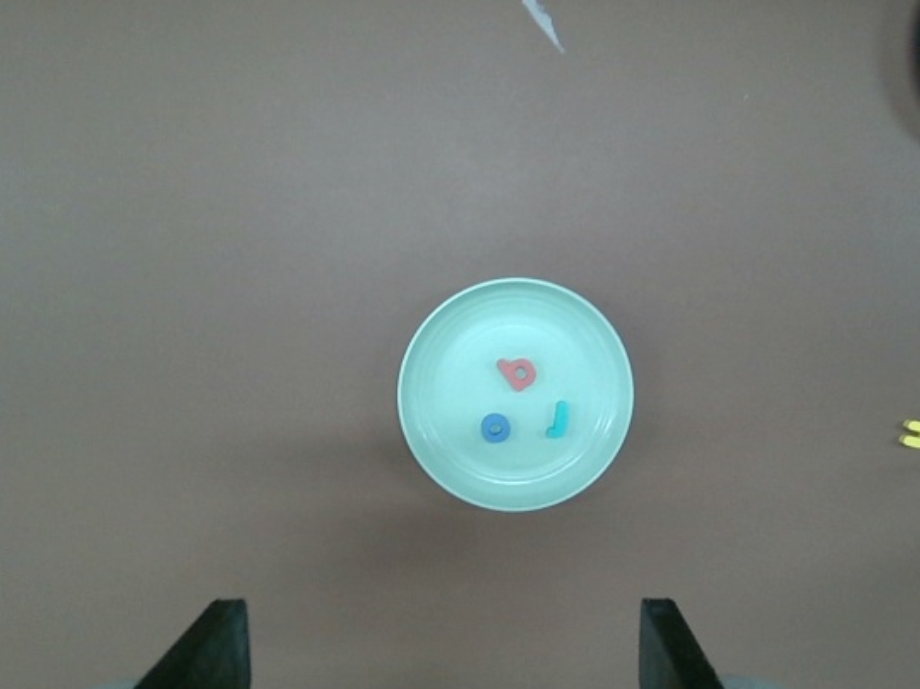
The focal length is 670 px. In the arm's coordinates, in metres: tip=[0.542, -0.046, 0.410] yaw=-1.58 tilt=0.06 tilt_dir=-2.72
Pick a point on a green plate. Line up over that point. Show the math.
Green plate: at (451, 374)
Going straight down, the gripper lands at: (464, 367)
Error right in the image ≈ -0.012 m
Error up in the image ≈ -0.006 m
Image right, in the arm's axes = (cos(yaw), sin(yaw)) = (cos(-1.58), sin(-1.58)) = (-0.009, -1.000)
Image up, in the arm's axes = (-sin(yaw), cos(yaw)) = (1.000, -0.009)
Move = error right * image right + error up * image up = -0.012 * (-0.009, -1.000) + (-0.006) * (1.000, -0.009) = (-0.006, 0.012) m
Target = tip + move = (0.542, -0.046) + (-0.006, 0.012) = (0.536, -0.034) m
Length of the move = sqrt((-0.006)^2 + 0.012^2) = 0.013 m
Lined up to begin with (within 0.02 m)? 0.013 < 0.02, so yes
